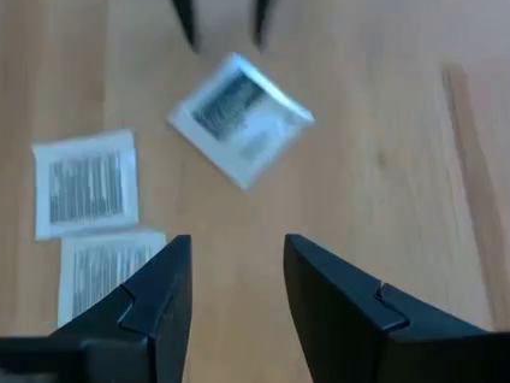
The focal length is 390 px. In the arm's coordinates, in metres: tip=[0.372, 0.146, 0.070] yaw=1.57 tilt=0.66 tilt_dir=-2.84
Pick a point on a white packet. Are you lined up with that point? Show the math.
White packet: at (239, 118)
Where the gripper would land, going straight down: (270, 273)
Gap right in the image ≈ -0.012 m
Gap up in the image ≈ 0.078 m
Image right, in the arm's axes = (cos(yaw), sin(yaw)) = (cos(1.57), sin(1.57)) = (0.001, 1.000)
Image up, in the arm's axes = (-sin(yaw), cos(yaw)) = (-1.000, 0.001)
Move = gap right · image right + gap up · image up = -0.012 · (0.001, 1.000) + 0.078 · (-1.000, 0.001) = (-0.078, -0.012) m
Goal = tip + move = (0.372, 0.146) + (-0.078, -0.012) = (0.294, 0.134) m
Length of the move = √((-0.078)² + (-0.012)²) = 0.079 m
Lined up (within 0.02 m)? 0.079 ≥ 0.02, so no
